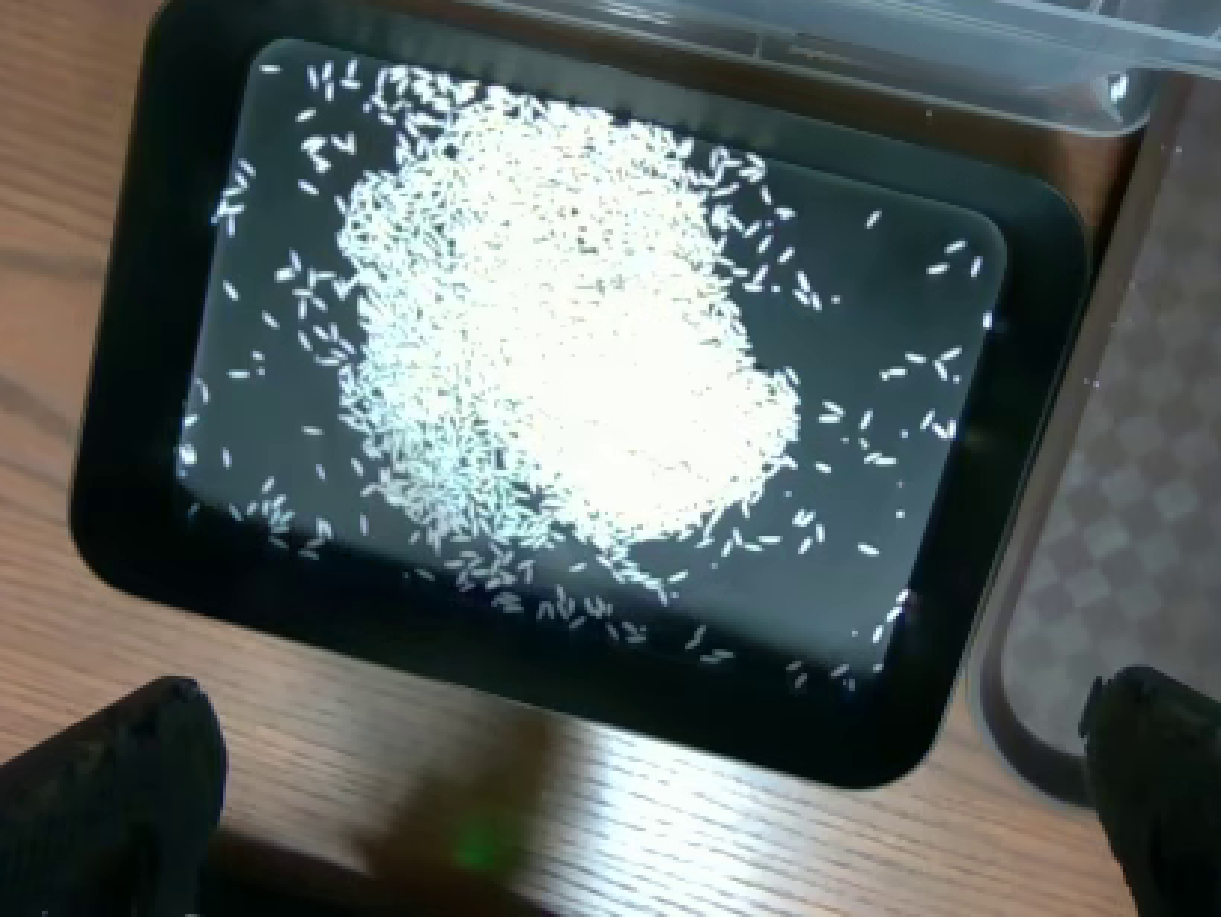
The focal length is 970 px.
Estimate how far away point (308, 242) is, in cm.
31.2
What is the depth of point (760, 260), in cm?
30.4
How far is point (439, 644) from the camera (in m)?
0.317
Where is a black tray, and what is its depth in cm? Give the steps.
Location: (838, 733)
Endpoints: (112, 261), (1012, 501)
Size in the image = √((1012 - 112)² + (501 - 261)²) = 931 px
Actual size ≈ 28.3 cm
Depth = focal length × actual size / size in the image = 970 × 28.3 / 931 = 29.5 cm
